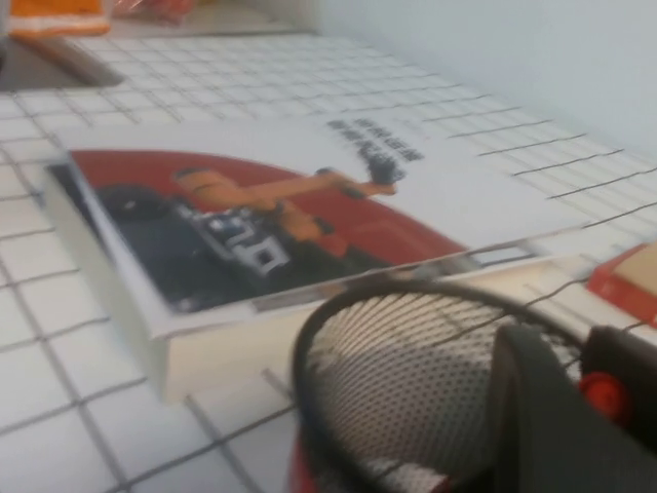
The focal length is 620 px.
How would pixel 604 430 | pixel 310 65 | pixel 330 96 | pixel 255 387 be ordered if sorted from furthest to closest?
pixel 310 65, pixel 330 96, pixel 255 387, pixel 604 430

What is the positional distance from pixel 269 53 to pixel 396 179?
49.0 centimetres

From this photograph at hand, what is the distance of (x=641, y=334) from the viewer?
1.233 ft

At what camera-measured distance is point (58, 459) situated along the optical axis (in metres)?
0.235

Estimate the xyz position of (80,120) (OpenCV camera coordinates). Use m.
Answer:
(-0.200, -0.111, 0.522)

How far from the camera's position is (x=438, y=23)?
868mm

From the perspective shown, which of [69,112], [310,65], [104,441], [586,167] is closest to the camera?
[104,441]

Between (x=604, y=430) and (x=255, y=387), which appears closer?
(x=604, y=430)

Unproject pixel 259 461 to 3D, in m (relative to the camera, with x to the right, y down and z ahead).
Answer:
(-0.024, 0.083, 0.248)

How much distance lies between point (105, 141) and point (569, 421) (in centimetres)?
37.6

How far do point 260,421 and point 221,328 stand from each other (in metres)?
0.044

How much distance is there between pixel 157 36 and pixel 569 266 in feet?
2.024

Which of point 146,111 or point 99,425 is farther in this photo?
point 146,111

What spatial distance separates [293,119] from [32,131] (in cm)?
20.3

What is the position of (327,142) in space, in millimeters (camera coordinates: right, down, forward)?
(6, -82, 454)

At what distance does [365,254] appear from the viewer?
1.078 ft

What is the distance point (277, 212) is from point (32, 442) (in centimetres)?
17.1

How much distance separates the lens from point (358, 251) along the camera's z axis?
0.331 metres

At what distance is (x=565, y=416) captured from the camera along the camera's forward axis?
0.071 meters

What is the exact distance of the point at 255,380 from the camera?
288 millimetres

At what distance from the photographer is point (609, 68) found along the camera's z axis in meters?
0.704

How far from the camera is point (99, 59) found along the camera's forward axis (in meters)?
0.682

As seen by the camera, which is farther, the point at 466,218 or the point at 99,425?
the point at 466,218
